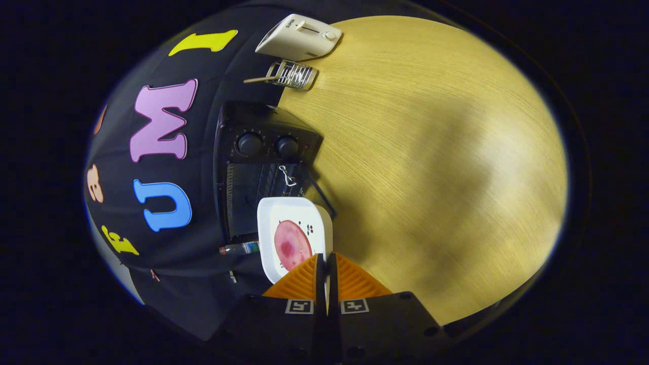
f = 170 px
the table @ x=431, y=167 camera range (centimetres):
17.9
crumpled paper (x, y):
Not in frame.
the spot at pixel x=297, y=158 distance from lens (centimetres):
31.3
